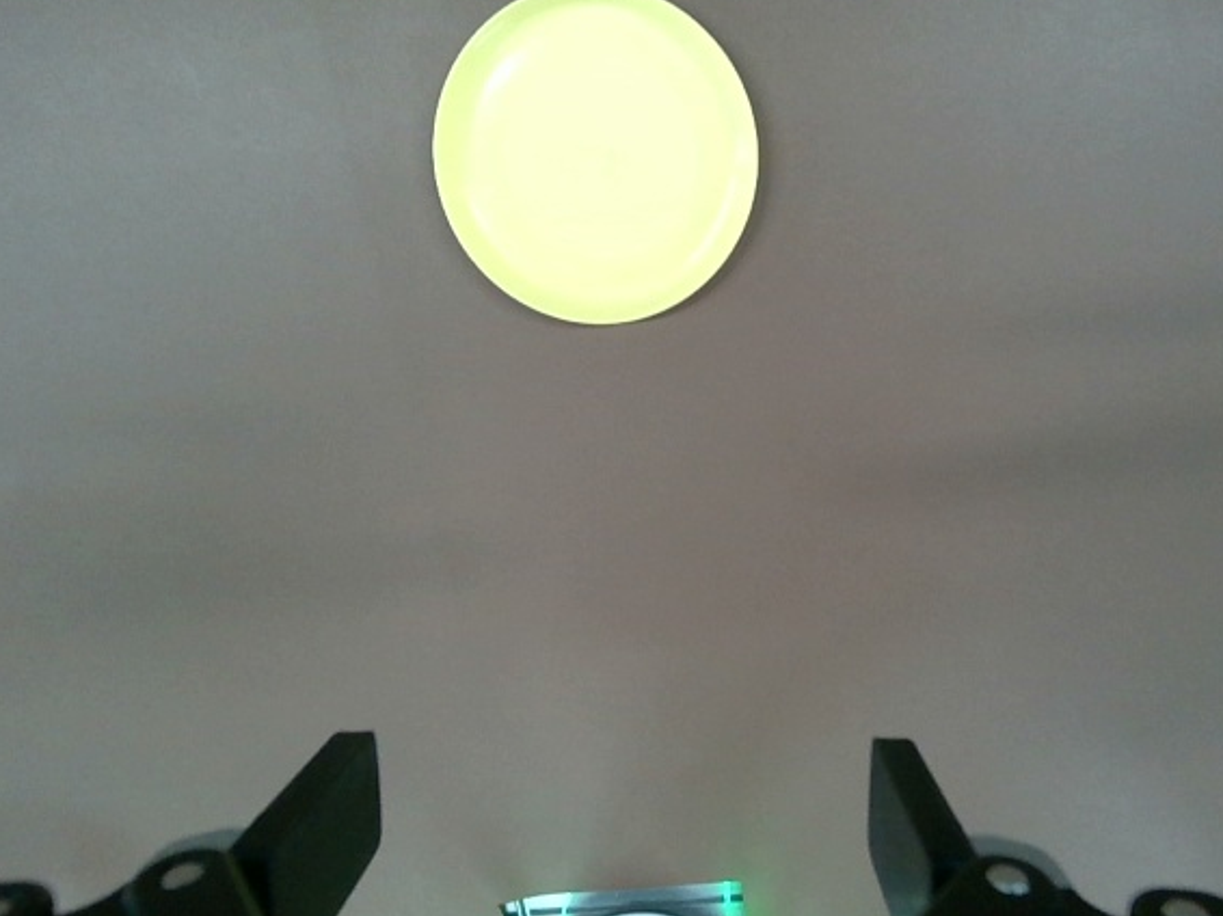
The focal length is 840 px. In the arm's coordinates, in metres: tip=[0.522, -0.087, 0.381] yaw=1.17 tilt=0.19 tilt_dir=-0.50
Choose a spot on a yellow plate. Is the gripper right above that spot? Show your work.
Yellow plate: pixel (593, 128)
Going straight down, the gripper lands at: (676, 367)
Gap right in the image ≈ -0.047 m
Gap up in the image ≈ 0.141 m
Image right, in the arm's axes = (cos(yaw), sin(yaw)) = (cos(1.17), sin(1.17)) = (0.390, 0.921)
Image up, in the arm's axes = (-sin(yaw), cos(yaw)) = (-0.921, 0.390)
Move = gap right × image right + gap up × image up = -0.047 × (0.390, 0.921) + 0.141 × (-0.921, 0.390) = (-0.148, 0.012) m
Goal = tip + move = (0.522, -0.087) + (-0.148, 0.012) = (0.374, -0.075) m
Distance to move = √((-0.148)² + 0.012²) = 0.148 m
Lined up (within 0.02 m)? 0.148 ≥ 0.02, so no
